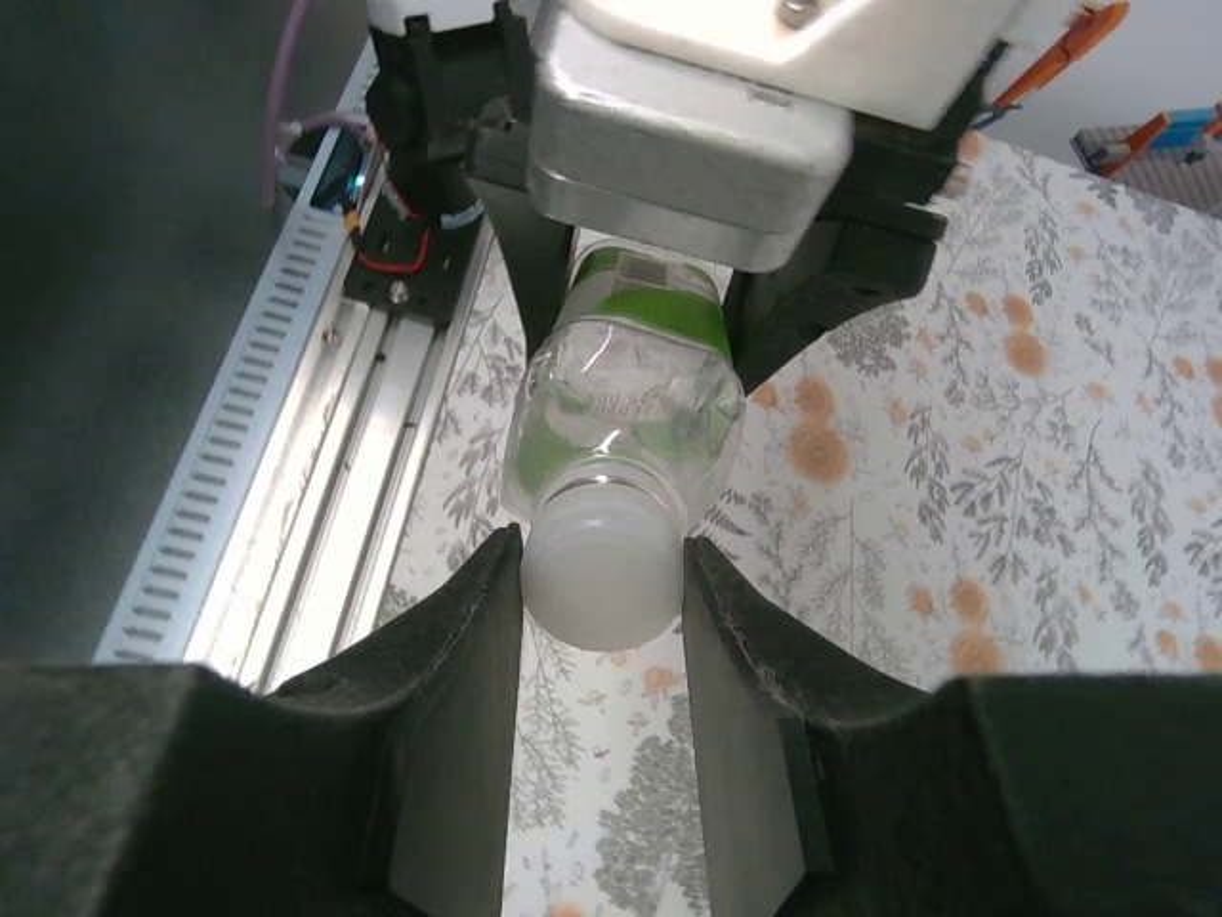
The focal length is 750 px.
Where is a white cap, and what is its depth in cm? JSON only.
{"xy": [604, 545], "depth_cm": 13.9}
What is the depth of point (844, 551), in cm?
50.0
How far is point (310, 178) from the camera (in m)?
0.505
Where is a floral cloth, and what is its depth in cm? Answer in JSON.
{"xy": [978, 478], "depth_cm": 54.8}
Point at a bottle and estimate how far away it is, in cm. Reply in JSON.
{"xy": [625, 428], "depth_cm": 17.1}
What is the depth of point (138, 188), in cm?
47.3
